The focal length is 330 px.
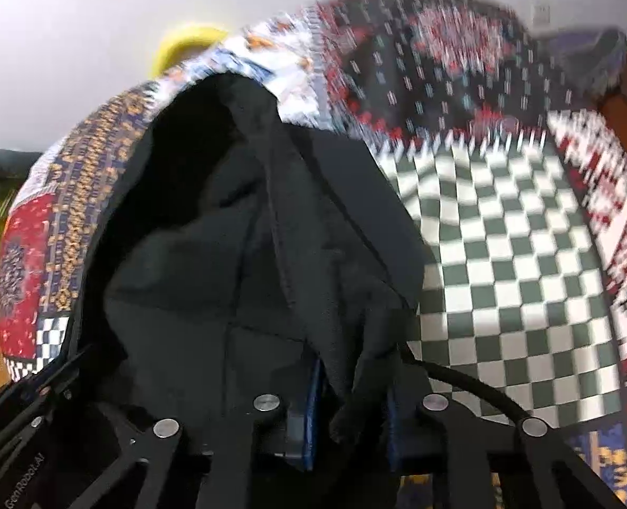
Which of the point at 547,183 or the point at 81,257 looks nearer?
the point at 547,183

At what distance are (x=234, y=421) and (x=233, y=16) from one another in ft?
3.702

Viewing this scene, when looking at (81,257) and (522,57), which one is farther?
(81,257)

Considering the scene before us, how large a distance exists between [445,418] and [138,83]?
4.295ft

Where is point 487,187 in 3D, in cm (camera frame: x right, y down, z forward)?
(11.8, -4.7, 19.6)

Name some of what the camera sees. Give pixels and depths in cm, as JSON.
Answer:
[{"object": "patchwork cover", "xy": [503, 255], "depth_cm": 17.4}, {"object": "black garment", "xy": [249, 239], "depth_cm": 16.1}]

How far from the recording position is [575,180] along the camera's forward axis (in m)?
0.173

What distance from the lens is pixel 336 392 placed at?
0.309 ft

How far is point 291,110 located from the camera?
26.1 centimetres

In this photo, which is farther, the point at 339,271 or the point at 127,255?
the point at 127,255

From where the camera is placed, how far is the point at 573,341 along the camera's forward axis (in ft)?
0.443

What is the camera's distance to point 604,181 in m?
0.164

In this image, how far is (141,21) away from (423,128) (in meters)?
1.086

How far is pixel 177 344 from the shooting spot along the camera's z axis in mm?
149

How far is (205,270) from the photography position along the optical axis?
160mm

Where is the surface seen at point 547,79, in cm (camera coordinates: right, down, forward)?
(21.4, -16.8, 21.3)

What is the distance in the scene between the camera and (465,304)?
0.170m

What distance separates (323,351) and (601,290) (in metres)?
0.175
